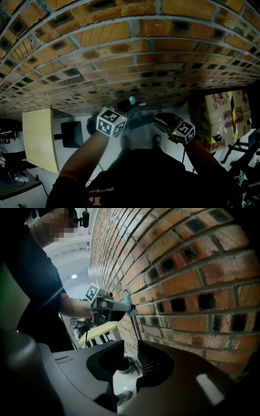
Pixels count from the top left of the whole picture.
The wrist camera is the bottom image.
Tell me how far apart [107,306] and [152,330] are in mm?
235

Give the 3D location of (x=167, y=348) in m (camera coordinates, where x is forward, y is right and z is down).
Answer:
(0.067, 0.050, 0.051)

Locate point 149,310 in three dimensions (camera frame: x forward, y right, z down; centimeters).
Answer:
(26.2, 8.2, -0.1)

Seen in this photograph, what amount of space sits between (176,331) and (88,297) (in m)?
0.344

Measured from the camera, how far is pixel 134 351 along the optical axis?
26.92 inches

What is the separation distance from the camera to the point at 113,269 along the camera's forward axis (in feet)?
1.268

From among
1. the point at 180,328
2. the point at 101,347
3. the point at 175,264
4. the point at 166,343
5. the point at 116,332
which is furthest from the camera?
the point at 116,332

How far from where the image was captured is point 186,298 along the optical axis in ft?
0.417

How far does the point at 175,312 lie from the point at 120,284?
13.92 inches

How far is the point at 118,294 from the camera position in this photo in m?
0.461

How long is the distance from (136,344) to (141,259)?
0.639 m

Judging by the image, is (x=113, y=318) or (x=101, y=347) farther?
(x=113, y=318)

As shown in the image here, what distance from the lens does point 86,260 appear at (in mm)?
1167

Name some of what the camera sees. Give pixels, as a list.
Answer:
- thin metal shaft (135,326)

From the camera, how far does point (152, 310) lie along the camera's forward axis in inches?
9.75

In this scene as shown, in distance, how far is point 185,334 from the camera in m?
0.152

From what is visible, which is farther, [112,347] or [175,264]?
[175,264]

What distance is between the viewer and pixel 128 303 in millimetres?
202
